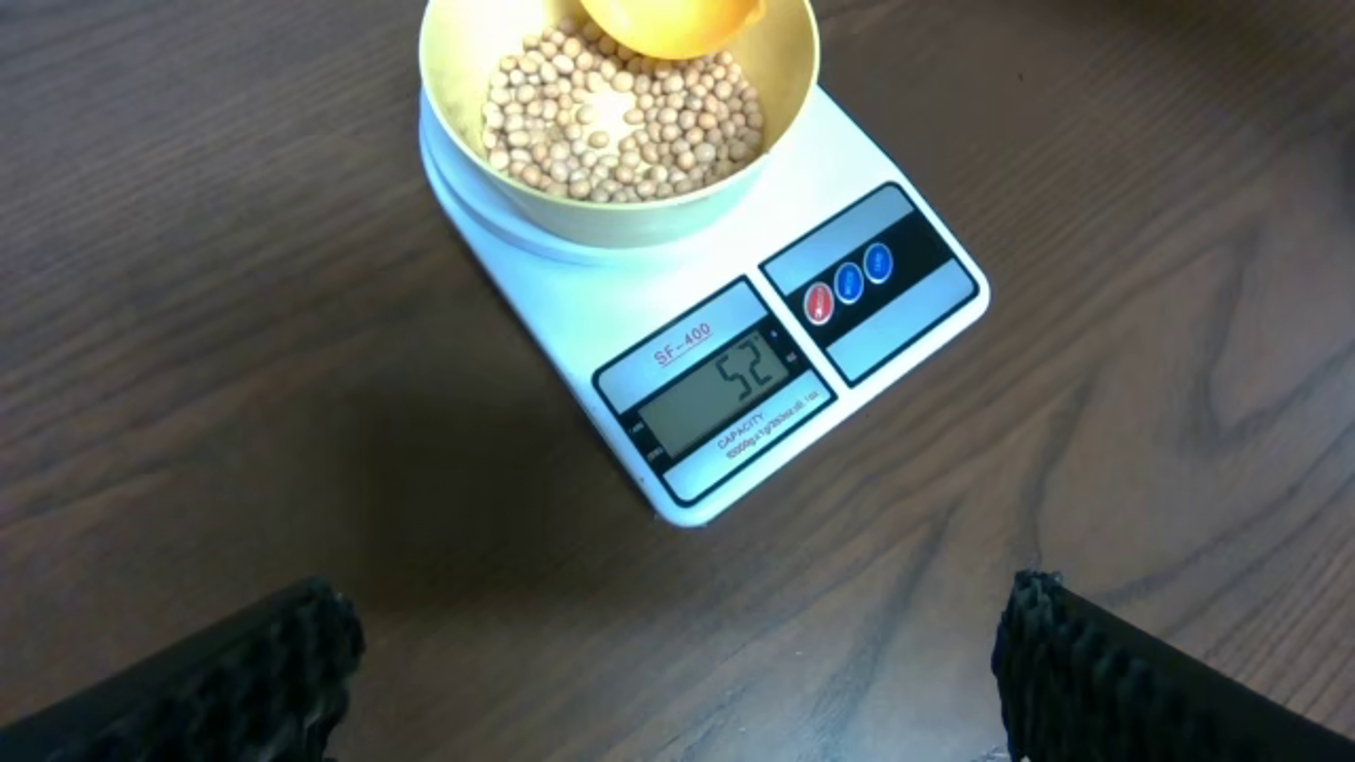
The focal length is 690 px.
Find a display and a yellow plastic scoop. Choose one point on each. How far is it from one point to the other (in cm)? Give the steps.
Display: at (742, 373), depth ≈ 23.9 cm
Yellow plastic scoop: at (680, 39), depth ≈ 23.4 cm
Difference across the image ≈ 11.6 cm
Depth difference = 23.9 - 23.4 = 0.5 cm
Straight-line distance = sqrt(difference across the image^2 + depth difference^2) = sqrt(11.6^2 + 0.5^2) = 11.6 cm
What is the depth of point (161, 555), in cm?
22.7
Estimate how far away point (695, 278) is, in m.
0.247
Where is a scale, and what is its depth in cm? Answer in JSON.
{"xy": [723, 337], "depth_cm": 24.1}
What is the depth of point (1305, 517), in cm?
24.9
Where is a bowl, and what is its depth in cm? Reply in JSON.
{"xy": [581, 223], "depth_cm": 21.4}
